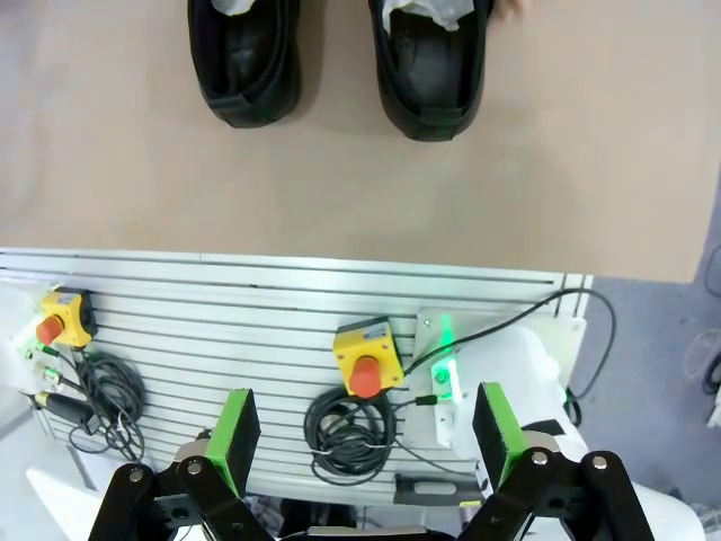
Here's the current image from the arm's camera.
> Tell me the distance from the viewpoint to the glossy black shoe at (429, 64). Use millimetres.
The glossy black shoe at (429, 64) has a depth from the camera of 231mm.
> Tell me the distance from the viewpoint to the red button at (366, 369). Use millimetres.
The red button at (366, 369) has a depth from the camera of 475mm.
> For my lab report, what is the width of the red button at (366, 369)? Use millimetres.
In reality, the red button at (366, 369) is 34mm wide.
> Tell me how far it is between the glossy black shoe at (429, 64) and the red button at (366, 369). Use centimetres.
Measured in 3D, the distance from the glossy black shoe at (429, 64) to the red button at (366, 369) is 34.5cm.
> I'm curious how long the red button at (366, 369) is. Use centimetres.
The overall length of the red button at (366, 369) works out to 5.0cm.
